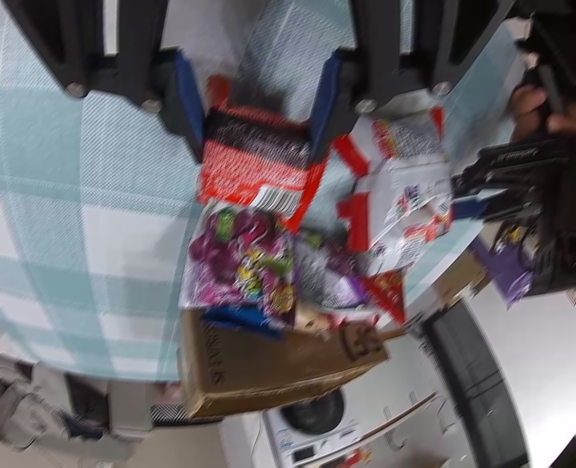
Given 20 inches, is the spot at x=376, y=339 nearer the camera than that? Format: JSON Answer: {"answer": true}
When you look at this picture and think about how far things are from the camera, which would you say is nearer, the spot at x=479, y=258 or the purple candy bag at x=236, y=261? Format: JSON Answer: {"answer": "purple candy bag at x=236, y=261"}
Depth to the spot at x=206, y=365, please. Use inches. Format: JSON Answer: {"answer_in": 6.8}
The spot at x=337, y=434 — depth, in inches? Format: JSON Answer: {"answer_in": 54.7}
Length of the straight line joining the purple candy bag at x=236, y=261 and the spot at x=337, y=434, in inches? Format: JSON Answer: {"answer_in": 73.0}
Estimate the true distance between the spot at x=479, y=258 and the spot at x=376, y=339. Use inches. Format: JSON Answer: {"answer_in": 57.0}
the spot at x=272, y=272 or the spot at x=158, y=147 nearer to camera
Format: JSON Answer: {"answer": "spot at x=158, y=147"}
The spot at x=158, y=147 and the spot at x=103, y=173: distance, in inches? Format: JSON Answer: {"answer_in": 1.6}
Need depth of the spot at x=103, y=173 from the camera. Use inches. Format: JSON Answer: {"answer_in": 5.2}
